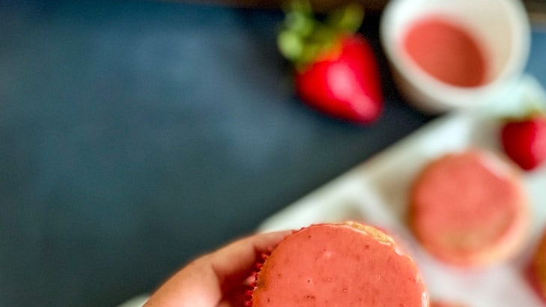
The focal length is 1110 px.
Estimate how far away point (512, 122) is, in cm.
56.2
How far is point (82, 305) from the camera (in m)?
0.549
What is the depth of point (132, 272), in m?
0.557
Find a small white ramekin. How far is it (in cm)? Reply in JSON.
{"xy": [473, 16], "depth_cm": 58.2}
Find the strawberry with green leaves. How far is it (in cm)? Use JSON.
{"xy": [332, 62], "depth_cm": 56.5}
